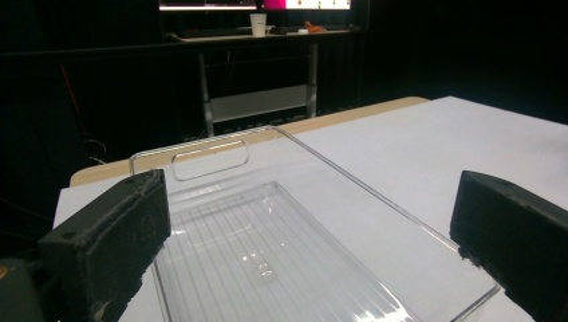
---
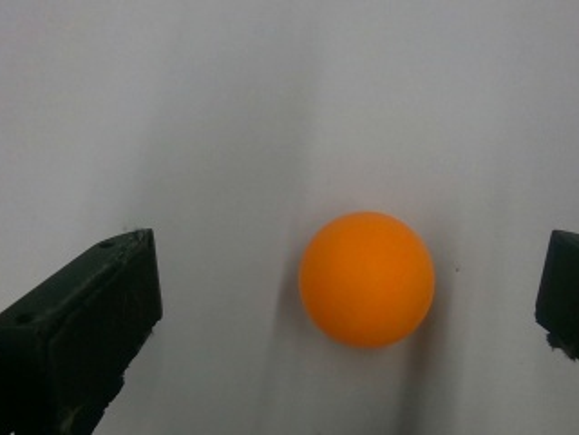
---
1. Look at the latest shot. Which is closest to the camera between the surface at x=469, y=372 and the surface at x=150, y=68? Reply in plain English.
The surface at x=469, y=372 is nearer the lens.
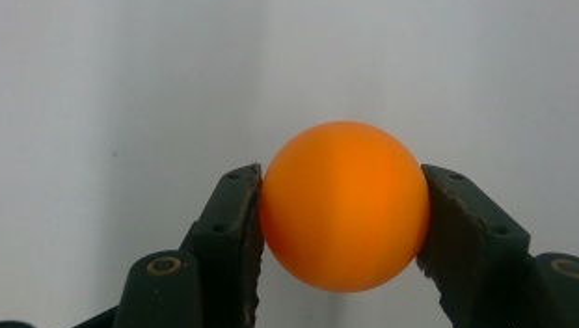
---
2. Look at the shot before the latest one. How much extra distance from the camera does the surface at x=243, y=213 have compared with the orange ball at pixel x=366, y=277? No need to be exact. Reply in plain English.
Around 5 cm, I think.
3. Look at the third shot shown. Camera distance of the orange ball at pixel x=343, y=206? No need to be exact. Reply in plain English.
7 cm from the camera.
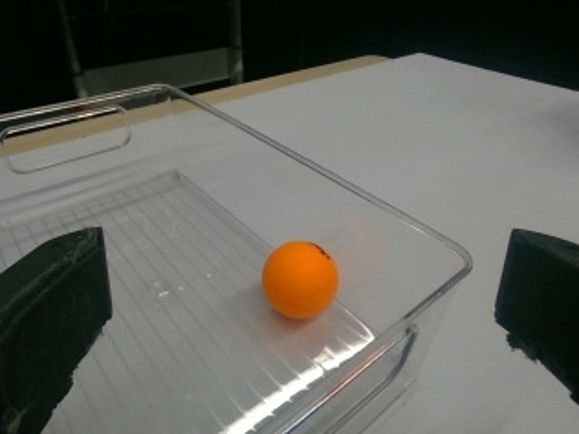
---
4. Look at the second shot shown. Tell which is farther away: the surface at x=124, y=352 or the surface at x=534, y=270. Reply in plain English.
Probably the surface at x=534, y=270.
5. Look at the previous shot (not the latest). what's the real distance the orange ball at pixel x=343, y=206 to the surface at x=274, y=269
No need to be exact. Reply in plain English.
About 10 cm apart.
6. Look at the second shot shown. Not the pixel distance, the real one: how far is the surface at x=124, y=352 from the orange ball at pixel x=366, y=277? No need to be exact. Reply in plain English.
It comes to 6 cm.
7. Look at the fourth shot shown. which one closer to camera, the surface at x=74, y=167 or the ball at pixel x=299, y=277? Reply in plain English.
It's the ball at pixel x=299, y=277.
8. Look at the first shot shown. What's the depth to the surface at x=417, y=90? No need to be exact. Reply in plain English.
That's 127 cm.
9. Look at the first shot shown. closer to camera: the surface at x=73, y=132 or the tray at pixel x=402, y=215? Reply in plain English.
Should be the tray at pixel x=402, y=215.
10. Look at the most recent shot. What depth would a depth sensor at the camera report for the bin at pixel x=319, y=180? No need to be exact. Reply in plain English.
I'd say 21 cm.
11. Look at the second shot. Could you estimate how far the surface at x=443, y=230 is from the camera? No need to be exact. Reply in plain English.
Roughly 14 cm from the viewpoint.
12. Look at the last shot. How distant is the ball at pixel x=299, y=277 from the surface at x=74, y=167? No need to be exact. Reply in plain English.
~25 cm
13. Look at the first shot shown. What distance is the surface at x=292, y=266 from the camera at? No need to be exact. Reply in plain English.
Maybe 26 cm.
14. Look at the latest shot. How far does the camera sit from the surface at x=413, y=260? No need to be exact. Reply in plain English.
Estimated at 18 cm.
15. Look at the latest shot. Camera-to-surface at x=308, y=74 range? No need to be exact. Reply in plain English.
About 66 cm.
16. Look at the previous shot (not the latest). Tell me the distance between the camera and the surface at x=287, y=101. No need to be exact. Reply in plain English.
The surface at x=287, y=101 sits about 17 cm away.
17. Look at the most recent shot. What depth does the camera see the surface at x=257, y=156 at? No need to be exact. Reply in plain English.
About 24 cm from the camera.
